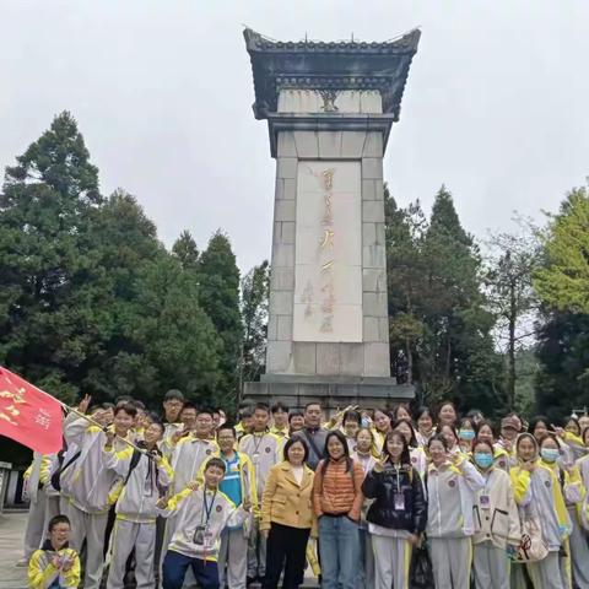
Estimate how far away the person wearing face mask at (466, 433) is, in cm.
636.7
